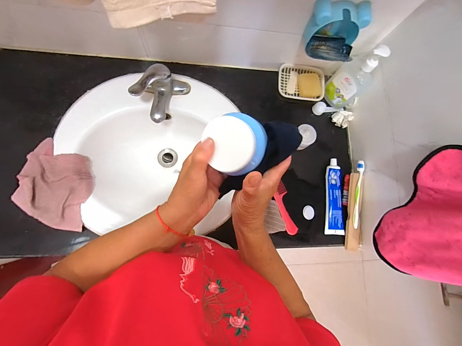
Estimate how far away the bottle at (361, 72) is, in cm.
55.7
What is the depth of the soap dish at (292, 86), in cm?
61.6
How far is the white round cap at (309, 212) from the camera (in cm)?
56.4
